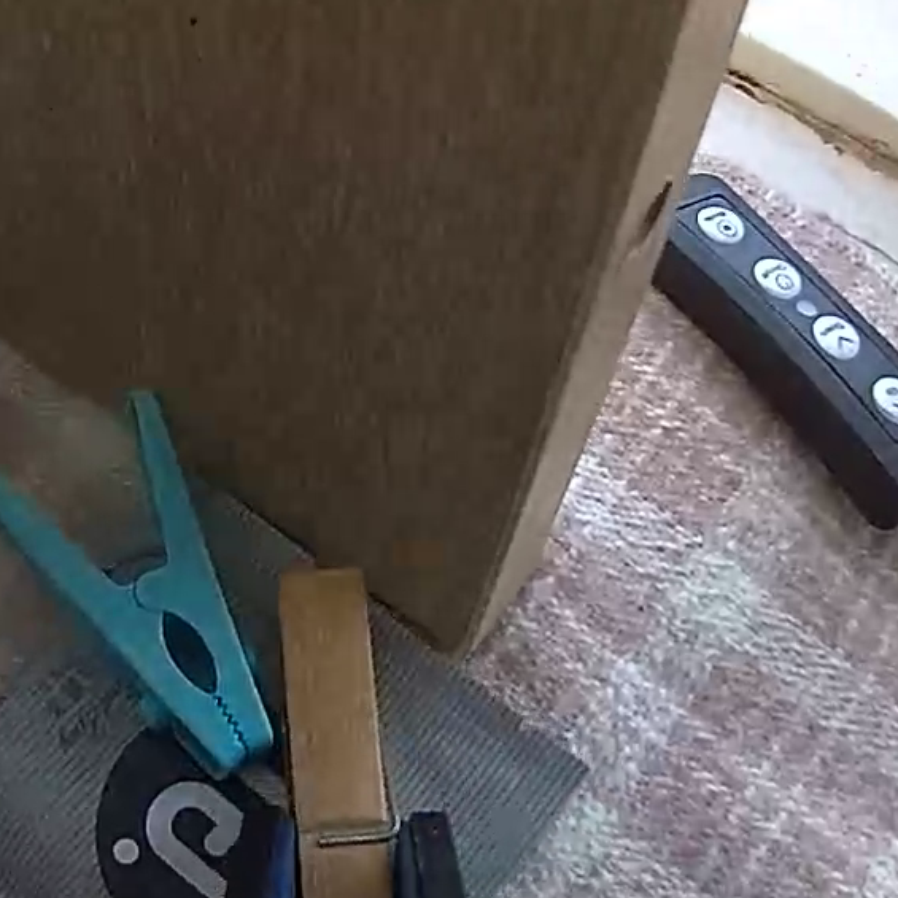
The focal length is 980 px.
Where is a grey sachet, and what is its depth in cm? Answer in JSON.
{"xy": [105, 843], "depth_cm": 12.5}
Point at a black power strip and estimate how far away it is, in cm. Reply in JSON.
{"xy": [819, 348], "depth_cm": 13.3}
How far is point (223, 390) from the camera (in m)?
0.124
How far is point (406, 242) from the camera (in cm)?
8.4
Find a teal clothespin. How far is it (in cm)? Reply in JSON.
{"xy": [153, 603], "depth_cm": 12.4}
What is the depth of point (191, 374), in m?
0.127
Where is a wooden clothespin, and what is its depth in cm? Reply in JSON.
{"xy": [332, 765], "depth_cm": 11.9}
